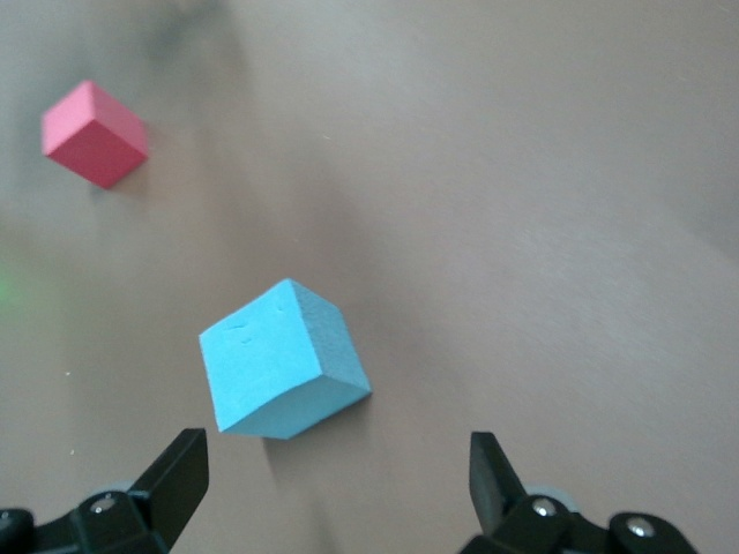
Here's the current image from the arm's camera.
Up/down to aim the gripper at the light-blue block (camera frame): Up
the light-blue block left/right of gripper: Left
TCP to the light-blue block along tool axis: 2 inches
